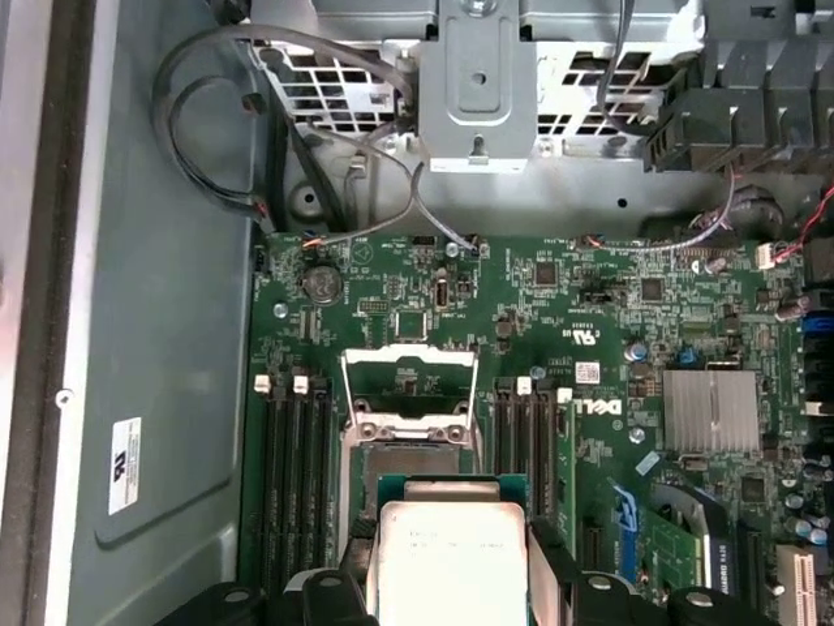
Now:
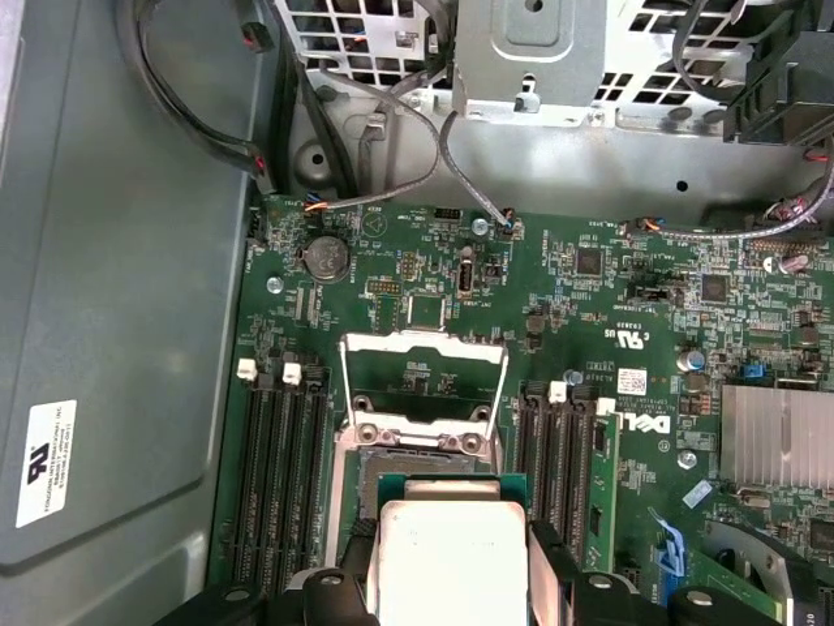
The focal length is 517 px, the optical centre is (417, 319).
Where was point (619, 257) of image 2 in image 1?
[571, 268]
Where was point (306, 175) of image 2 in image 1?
[300, 212]
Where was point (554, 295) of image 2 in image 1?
[518, 304]
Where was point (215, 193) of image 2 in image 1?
[227, 238]
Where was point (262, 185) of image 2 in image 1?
[264, 226]
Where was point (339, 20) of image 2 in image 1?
[322, 87]
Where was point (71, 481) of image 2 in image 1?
[140, 480]
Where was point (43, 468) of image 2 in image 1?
[123, 470]
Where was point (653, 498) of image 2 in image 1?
[611, 469]
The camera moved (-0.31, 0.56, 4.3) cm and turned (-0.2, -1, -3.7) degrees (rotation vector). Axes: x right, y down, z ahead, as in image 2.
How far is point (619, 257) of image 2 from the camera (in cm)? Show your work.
In image 1: (571, 268)
Lens distortion: small
Without the rotation = (571, 268) rotated by (0.2, 1, 3.7) degrees = (584, 276)
Disparity in x = 584 − 619 = -35 px
Pixels from centre = 584 − 417 = 167 px
Depth = (focal length × move right − pixels from centre × move ahead) ÷ disparity = (517 × (-0.31) − 167 × 4.3) ÷ (-35) = (-160.27 − 718.1) ÷ (-35) = -878.37 ÷ (-35) = 25.1 cm
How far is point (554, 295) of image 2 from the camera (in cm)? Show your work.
In image 1: (518, 304)
Lens distortion: small
Without the rotation = (518, 304) rotated by (0.2, 1, 3.7) degrees = (528, 309)
Disparity in x = 528 − 554 = -26 px
Pixels from centre = 528 − 417 = 111 px
Depth = (focal length × move right − pixels from centre × move ahead) ÷ disparity = (517 × (-0.31) − 111 × 4.3) ÷ (-26) = (-160.27 − 477.3) ÷ (-26) = -637.57 ÷ (-26) = 24.5 cm
